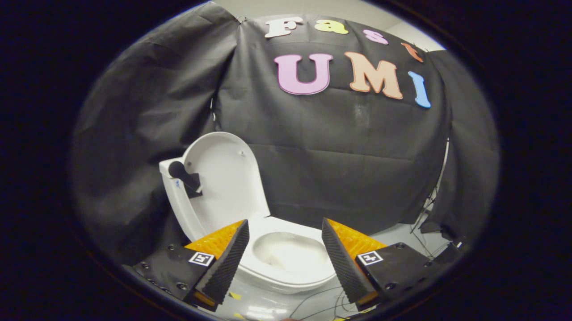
point (267, 147) depth estimate ... 76.0 centimetres
dist point (287, 136) to point (231, 95) ... 43.8 centimetres
closer one (point (287, 136), point (263, 207)) ... point (263, 207)
depth to point (348, 159) ... 70.2 centimetres
farther one between point (231, 95) and point (279, 229) ... point (231, 95)
